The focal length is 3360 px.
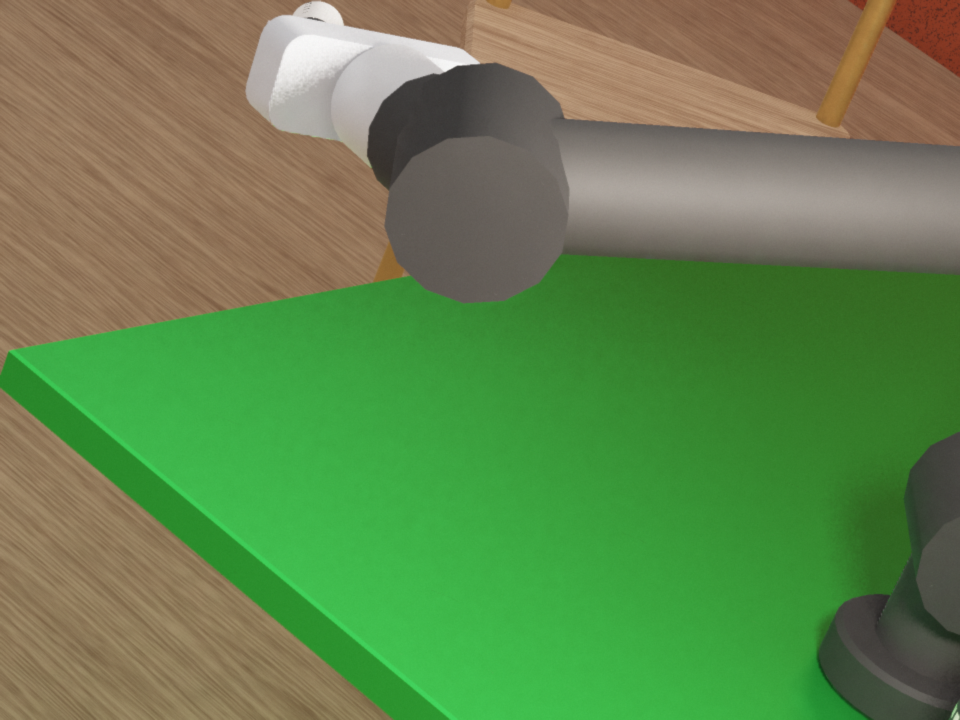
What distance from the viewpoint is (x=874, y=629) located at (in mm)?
2177

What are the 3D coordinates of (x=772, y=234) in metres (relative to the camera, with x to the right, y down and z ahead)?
(0.161, -0.069, 1.853)

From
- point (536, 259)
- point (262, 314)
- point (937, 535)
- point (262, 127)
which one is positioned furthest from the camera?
point (262, 127)

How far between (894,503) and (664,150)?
2.213ft

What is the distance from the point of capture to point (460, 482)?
2223mm

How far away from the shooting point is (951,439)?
85.22 inches

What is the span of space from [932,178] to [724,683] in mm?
395

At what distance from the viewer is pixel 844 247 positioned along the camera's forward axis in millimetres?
1877

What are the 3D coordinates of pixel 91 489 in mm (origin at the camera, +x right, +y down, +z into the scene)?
(-384, 128, 3329)

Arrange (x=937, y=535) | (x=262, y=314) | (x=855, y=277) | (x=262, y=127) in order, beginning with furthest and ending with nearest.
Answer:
(x=262, y=127) > (x=855, y=277) > (x=262, y=314) > (x=937, y=535)

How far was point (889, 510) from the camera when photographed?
2.419 m

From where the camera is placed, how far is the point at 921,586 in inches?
82.66

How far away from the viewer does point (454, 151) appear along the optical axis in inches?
68.93

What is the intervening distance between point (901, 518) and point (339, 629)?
1.830 feet

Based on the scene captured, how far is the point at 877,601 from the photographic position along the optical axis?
87.08 inches

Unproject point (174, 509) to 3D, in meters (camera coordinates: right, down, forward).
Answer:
(-0.190, 0.093, 2.088)

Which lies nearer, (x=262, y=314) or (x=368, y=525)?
(x=368, y=525)

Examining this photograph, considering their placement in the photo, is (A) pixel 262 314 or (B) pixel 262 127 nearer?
(A) pixel 262 314

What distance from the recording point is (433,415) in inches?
90.24

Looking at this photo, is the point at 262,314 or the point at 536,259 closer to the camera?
the point at 536,259

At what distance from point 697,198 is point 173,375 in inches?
19.98

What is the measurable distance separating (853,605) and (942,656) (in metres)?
0.080

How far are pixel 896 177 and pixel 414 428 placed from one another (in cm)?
49.7
